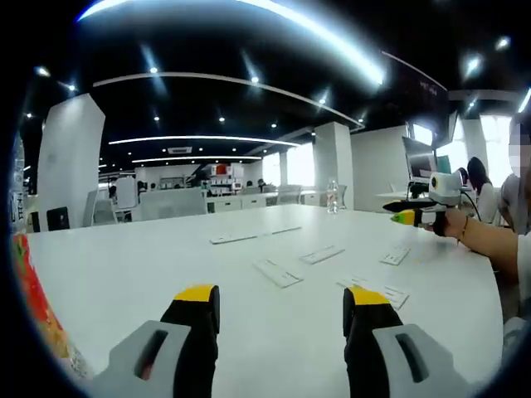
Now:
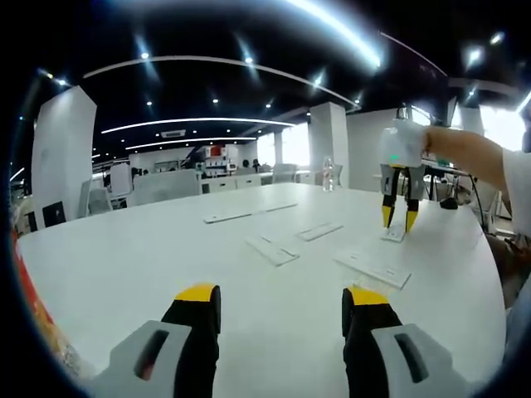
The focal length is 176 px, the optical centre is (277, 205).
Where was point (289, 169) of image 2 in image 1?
[293, 190]
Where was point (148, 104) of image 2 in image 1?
[156, 119]
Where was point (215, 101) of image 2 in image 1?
[221, 120]
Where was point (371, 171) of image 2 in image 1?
[375, 190]
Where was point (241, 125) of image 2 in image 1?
[247, 144]
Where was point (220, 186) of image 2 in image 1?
[225, 206]
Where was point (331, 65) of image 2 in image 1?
[335, 84]
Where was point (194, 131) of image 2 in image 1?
[200, 148]
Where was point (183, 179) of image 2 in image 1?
[189, 196]
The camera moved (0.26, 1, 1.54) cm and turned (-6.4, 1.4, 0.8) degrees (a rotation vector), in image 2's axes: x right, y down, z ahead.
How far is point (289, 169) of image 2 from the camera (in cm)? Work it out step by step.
Same point in image 1: (293, 190)
Lens distortion: small
Without the rotation = (293, 190) rotated by (6.4, -1.4, -0.8) degrees = (289, 170)
Disparity in y = 170 − 169 = 1 px, too small to triangulate
Depth by eye ≈ 272.5 cm
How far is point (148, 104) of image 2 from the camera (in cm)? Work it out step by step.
Same point in image 1: (156, 119)
Lens distortion: too large to triangulate
Depth by eye ≈ 271.2 cm
